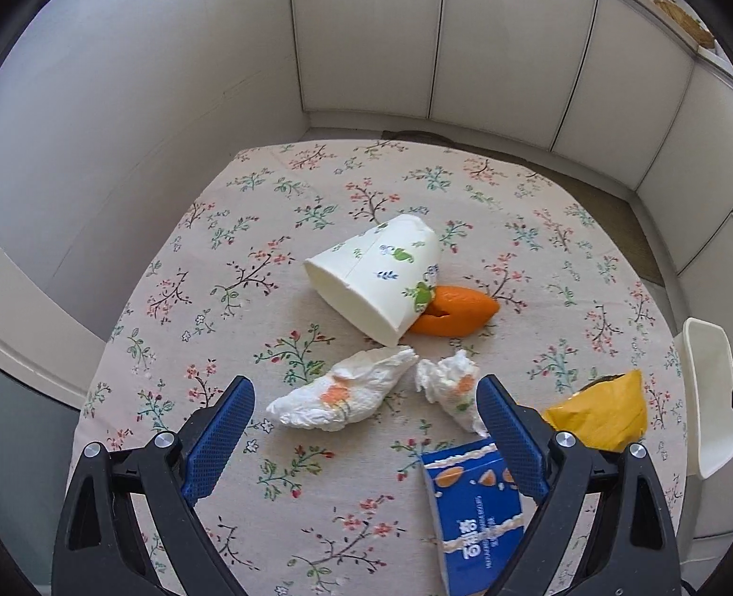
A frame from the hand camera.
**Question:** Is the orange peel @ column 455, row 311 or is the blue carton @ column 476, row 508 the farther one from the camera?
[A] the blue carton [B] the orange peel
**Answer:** B

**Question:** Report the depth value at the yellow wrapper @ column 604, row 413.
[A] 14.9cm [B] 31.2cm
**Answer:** A

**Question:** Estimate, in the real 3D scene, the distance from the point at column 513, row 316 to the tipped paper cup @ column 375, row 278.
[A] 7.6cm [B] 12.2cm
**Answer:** B

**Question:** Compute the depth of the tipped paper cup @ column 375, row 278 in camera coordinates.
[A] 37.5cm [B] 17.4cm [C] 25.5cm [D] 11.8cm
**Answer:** B

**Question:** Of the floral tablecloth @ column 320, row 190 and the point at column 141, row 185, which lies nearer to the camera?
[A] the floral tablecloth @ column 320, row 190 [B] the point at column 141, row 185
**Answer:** A

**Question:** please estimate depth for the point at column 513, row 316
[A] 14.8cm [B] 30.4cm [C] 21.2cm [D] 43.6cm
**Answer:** C

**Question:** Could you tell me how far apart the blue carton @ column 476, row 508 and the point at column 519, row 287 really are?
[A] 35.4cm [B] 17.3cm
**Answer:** B

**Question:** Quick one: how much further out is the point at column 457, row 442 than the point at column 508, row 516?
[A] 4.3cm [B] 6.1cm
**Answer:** A

